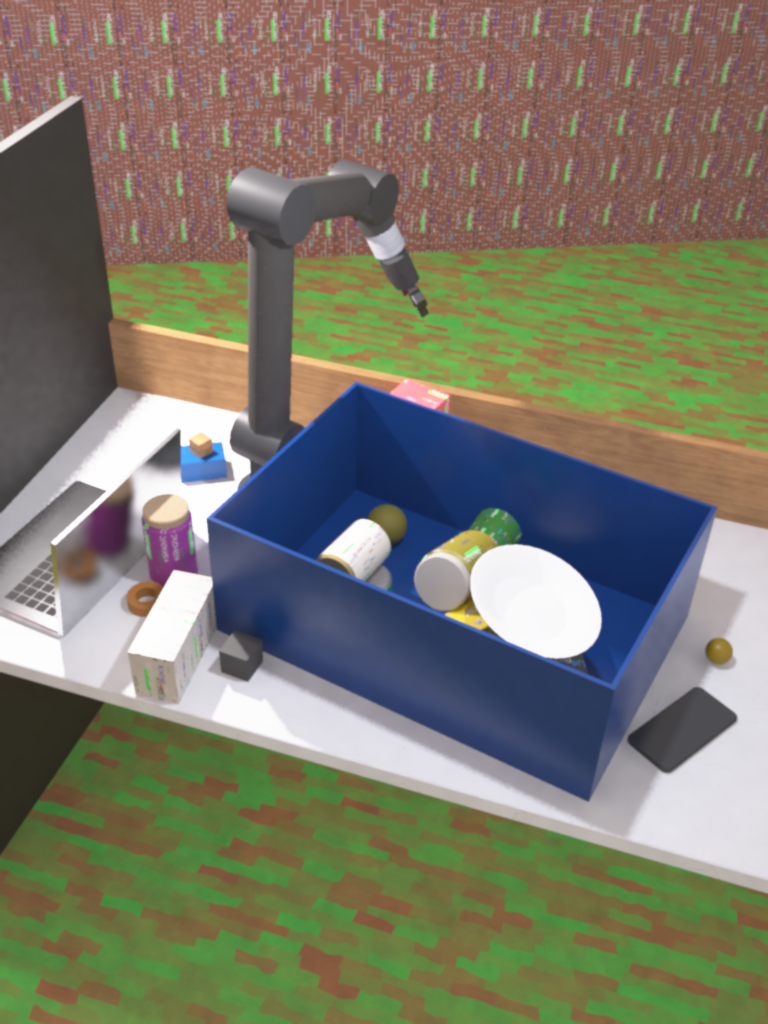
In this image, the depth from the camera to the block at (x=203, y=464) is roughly 1.98 m.
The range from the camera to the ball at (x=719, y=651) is 1.68 m.
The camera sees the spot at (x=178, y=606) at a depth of 1.64 m.
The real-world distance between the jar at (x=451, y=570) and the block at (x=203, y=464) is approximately 0.61 m.
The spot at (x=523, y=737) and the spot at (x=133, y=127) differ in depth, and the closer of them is the spot at (x=523, y=737).
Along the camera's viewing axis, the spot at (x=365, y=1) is 3.53 m out.
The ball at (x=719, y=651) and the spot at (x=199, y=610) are 0.75 m apart.
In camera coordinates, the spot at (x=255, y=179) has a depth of 1.62 m.
